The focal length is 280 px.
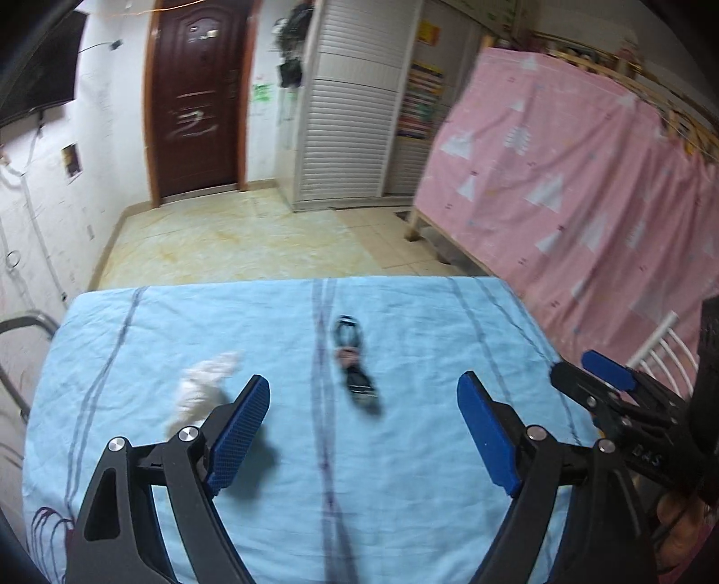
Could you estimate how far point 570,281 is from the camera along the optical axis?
0.989 metres

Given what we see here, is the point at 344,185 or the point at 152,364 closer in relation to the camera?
the point at 152,364

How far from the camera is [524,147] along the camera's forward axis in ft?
3.528

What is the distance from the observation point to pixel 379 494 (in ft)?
0.498

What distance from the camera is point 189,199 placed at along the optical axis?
196.5cm

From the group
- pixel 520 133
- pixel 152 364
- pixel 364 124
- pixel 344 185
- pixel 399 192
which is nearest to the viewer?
pixel 152 364

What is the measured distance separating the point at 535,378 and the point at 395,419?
167mm

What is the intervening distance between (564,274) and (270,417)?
4.358 ft

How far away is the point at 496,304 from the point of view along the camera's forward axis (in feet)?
1.049

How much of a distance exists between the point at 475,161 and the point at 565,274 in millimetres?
791

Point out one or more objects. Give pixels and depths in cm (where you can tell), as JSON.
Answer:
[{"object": "light blue cloth", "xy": [405, 315], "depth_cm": 27.8}, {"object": "crumpled white tissue", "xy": [205, 389], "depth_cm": 14.8}, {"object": "pink curtain", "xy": [584, 180]}, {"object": "bundled black cable", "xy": [355, 364]}]

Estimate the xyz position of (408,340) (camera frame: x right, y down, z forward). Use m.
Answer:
(0.045, 0.032, 0.256)

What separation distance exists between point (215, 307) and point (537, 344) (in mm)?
354

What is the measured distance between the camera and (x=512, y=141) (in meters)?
1.110

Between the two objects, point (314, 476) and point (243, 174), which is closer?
point (314, 476)

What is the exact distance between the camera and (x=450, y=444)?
185 millimetres

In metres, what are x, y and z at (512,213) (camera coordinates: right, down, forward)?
(0.782, -0.479, 1.216)

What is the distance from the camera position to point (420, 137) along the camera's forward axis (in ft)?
6.604
